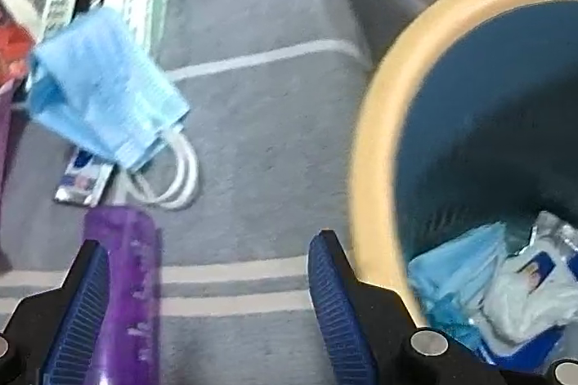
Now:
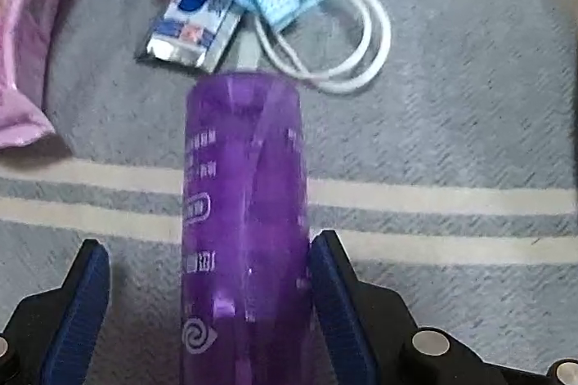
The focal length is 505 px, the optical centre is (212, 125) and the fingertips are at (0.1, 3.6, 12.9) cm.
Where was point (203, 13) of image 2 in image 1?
[88, 167]
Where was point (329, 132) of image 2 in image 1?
[169, 234]
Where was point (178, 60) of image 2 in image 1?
[73, 201]
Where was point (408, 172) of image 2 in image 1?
[218, 256]
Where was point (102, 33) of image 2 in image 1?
[35, 183]
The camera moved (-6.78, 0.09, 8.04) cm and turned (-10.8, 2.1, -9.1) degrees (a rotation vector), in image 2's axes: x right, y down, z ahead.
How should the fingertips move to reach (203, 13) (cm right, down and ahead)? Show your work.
Match in image 1: (88, 167)
Lens distortion: small
Corrected for the turn = (88, 167) rotated by (10.8, -2.1, 9.1) degrees = (70, 50)
Shift in x = 70 - 203 = -133 px
Pixels from centre = 70 - 212 = -142 px
Depth = (focal length * move right - pixels from centre * move ahead) / shift = (505 * (-6.78) - (-142) * 8.04) / (-133) = (-3423.9 - (-1141.68)) / (-133) = -2282.22 / (-133) = 17.2 cm
Right of the camera = (x - centre x) * depth / focal length = (203 - 212) * 17.2 / 505 = -0.3 cm
Down from the camera = (y - centre y) * depth / focal length = (13 - 125) * 17.2 / 505 = -3.8 cm
From the fingertips = (right, down, depth) - fingertips = (-0.3, -3.8, 17.2) - (0.1, 3.6, 12.9) = (-0.4, -7.4, 4.3) cm
Between the fingers? no
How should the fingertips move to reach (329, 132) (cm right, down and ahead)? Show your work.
Match in image 1: (169, 234)
Lens distortion: small
Corrected for the turn = (169, 234) rotated by (10.8, -2.1, 9.1) degrees = (142, 128)
Shift in x = 142 - 329 = -187 px
Pixels from centre = 142 - 212 = -70 px
Depth = (focal length * move right - pixels from centre * move ahead) / shift = (505 * (-6.78) - (-70) * 8.04) / (-187) = (-3423.9 - (-562.8)) / (-187) = -2861.1 / (-187) = 15.3 cm
Right of the camera = (x - centre x) * depth / focal length = (329 - 212) * 15.3 / 505 = 3.5 cm
Down from the camera = (y - centre y) * depth / focal length = (132 - 125) * 15.3 / 505 = 0.2 cm
From the fingertips = (right, down, depth) - fingertips = (3.5, 0.2, 15.3) - (0.1, 3.6, 12.9) = (3.4, -3.4, 2.4) cm
Between the fingers? no
